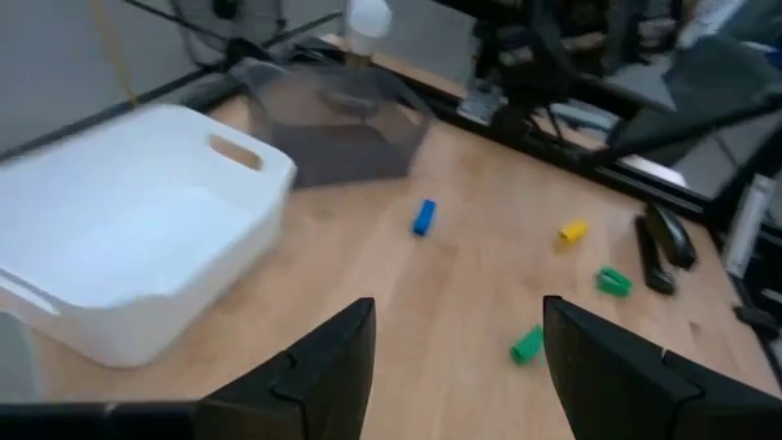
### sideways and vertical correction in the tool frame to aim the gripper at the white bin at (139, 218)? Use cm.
left 25.7 cm / down 5.4 cm

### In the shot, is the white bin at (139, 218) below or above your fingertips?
above

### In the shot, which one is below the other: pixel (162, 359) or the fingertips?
pixel (162, 359)

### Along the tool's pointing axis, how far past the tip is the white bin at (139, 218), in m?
0.253 m

